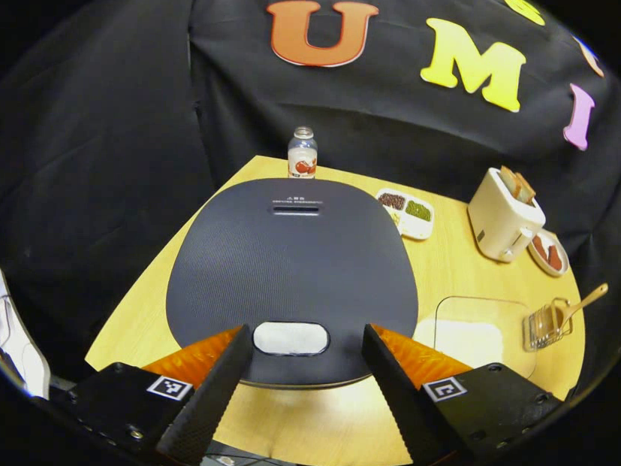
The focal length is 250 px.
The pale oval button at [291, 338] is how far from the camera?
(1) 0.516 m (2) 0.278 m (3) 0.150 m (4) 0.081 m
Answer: (3) 0.150 m
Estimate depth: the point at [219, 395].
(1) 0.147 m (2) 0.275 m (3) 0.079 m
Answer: (3) 0.079 m
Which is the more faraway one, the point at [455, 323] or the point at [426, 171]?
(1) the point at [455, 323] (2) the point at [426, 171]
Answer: (2) the point at [426, 171]
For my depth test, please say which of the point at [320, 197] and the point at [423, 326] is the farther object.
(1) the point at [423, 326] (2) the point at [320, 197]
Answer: (1) the point at [423, 326]
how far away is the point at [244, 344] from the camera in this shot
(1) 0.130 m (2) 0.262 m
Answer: (1) 0.130 m
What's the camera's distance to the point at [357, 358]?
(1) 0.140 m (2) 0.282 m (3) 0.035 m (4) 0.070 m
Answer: (1) 0.140 m
